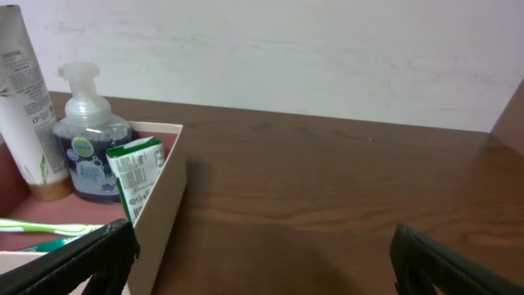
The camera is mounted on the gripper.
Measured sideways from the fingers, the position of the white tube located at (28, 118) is 24 cm to the left.
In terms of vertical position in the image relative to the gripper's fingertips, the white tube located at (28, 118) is further up.
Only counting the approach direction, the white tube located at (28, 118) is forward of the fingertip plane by 18 cm.
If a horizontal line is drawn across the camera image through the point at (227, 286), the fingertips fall above it.
